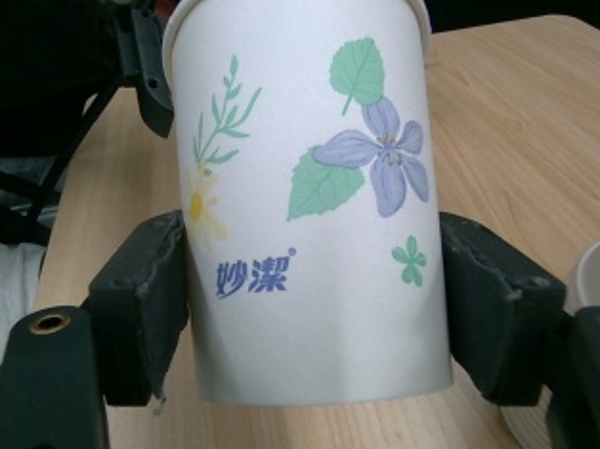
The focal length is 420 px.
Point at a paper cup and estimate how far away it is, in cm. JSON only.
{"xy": [295, 65], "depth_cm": 7.4}
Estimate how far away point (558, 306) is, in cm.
6.4
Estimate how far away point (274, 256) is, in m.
0.072
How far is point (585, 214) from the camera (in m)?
0.293
